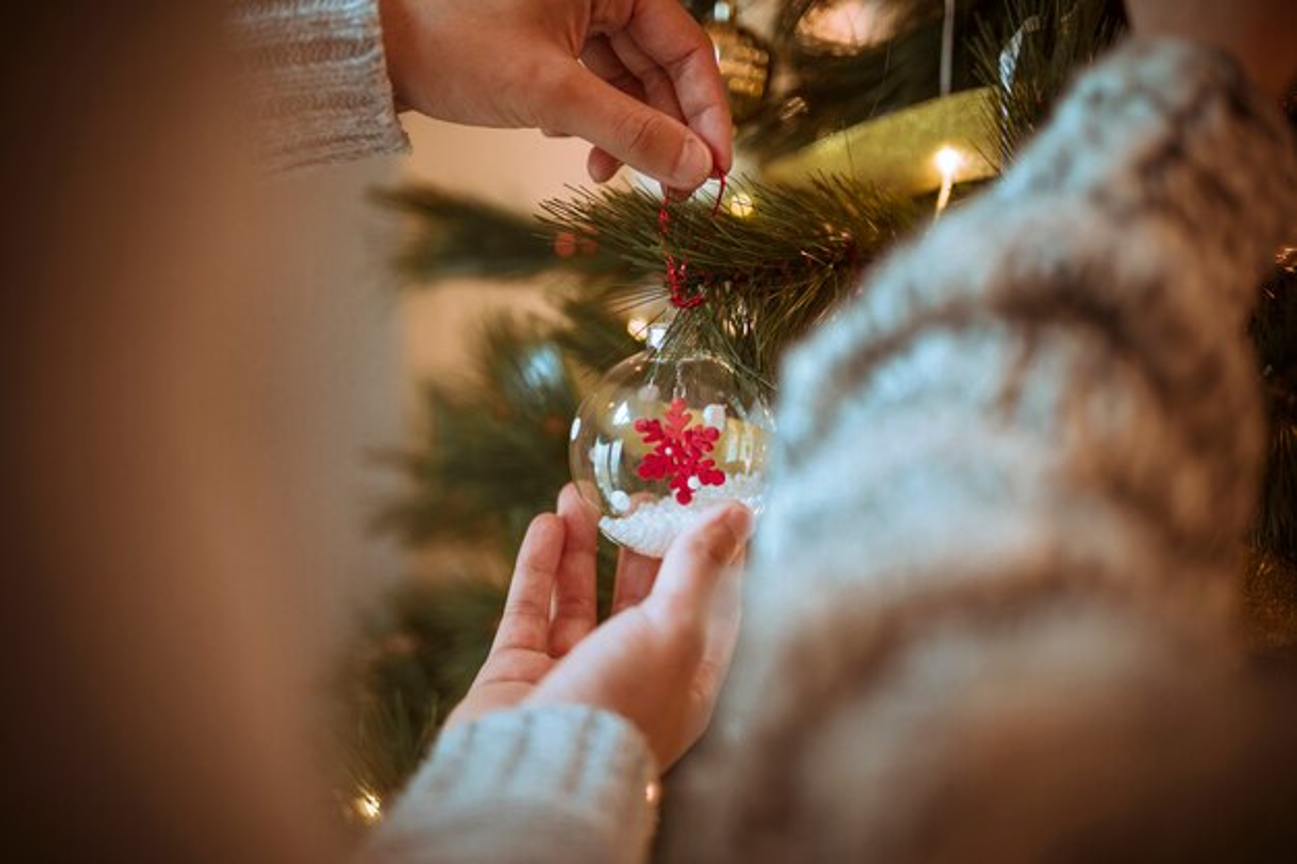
Do you know how wide the christmas ornament at column 668, row 444 is? 7.5 centimetres.
I'm wondering whether the red snowflake decoration at column 680, row 452 is less wide than 1 centimetre. True or false? False.
For this image, determine the depth of the red cord at column 682, row 264. 50.5 centimetres.
